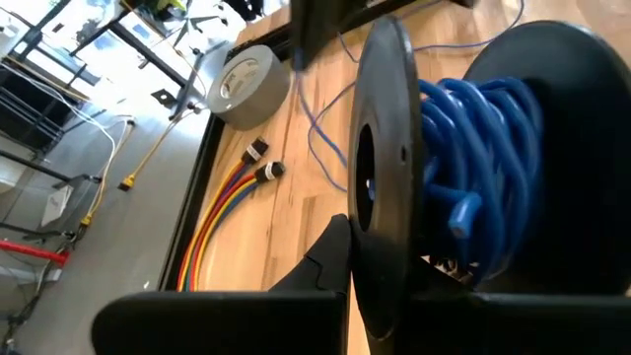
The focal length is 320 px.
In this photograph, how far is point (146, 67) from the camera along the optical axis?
3642mm

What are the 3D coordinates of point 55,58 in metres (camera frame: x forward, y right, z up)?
(3.607, -3.002, 1.395)

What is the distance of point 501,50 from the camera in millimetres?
98

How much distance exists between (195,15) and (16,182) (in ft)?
9.40

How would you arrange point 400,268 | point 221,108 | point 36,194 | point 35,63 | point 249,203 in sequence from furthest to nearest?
1. point 35,63
2. point 36,194
3. point 221,108
4. point 249,203
5. point 400,268

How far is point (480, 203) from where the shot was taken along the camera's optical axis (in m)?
0.07

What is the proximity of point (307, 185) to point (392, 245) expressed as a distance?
0.33 meters

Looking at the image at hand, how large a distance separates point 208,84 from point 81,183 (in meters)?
1.46

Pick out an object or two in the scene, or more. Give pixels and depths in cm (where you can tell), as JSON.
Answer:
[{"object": "tape roll", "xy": [242, 83], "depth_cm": 51.7}, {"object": "cable plugs", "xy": [268, 173]}, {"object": "black spool", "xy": [385, 168], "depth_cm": 7.1}]

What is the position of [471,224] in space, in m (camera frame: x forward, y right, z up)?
(0.073, 0.035, -0.010)

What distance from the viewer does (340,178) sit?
36.6 centimetres

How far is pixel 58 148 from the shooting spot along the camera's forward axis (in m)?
3.92

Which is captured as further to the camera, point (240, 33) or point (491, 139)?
point (240, 33)

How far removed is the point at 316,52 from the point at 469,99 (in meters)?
0.17

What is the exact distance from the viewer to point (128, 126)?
3.17 meters

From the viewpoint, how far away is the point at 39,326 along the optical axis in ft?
7.14

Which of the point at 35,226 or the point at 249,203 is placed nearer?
the point at 249,203

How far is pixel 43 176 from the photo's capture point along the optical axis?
3389 mm
